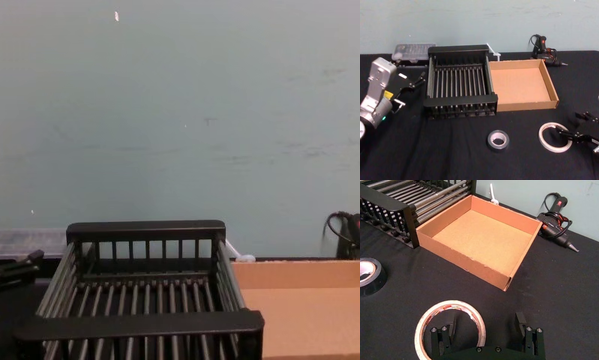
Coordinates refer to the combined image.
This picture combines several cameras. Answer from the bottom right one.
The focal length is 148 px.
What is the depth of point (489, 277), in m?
0.249
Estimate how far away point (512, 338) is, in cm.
20.4
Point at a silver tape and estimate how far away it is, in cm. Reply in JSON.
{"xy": [376, 284], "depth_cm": 22.2}
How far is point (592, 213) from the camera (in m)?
0.362
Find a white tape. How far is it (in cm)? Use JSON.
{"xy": [451, 305], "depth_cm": 22.2}
